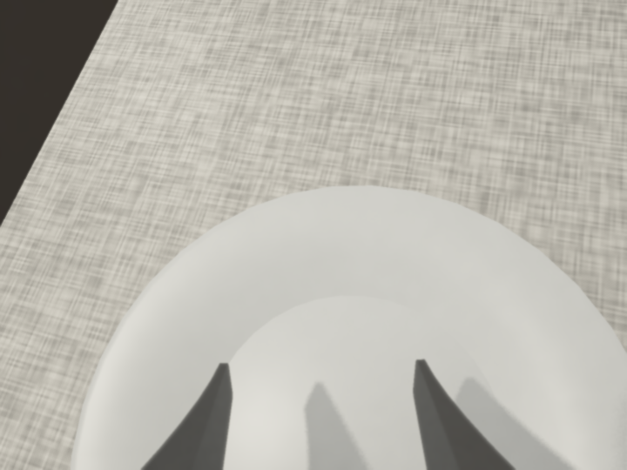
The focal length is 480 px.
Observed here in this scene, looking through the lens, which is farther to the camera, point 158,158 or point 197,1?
point 197,1

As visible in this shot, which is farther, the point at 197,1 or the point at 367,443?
the point at 197,1

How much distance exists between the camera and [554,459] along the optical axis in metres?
0.169

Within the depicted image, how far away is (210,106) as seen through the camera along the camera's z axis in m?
0.265

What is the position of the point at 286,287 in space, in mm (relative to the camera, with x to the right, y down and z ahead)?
(-12, 23, 210)

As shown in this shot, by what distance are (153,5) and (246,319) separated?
21.8 centimetres

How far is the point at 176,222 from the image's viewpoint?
240 mm

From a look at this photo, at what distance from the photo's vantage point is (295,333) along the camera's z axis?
20.5 centimetres

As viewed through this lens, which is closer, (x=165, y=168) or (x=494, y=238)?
(x=494, y=238)

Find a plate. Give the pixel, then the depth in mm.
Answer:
(353, 339), 200 mm

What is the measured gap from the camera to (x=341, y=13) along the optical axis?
0.277 meters

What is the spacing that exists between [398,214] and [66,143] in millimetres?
193

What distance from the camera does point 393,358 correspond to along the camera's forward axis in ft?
0.640

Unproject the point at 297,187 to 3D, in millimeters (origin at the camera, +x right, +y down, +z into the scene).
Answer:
(-8, -23, 237)

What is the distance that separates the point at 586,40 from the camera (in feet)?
0.803

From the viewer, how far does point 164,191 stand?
0.813 ft

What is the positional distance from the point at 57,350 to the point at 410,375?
0.161 m

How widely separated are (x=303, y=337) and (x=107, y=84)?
0.194 metres
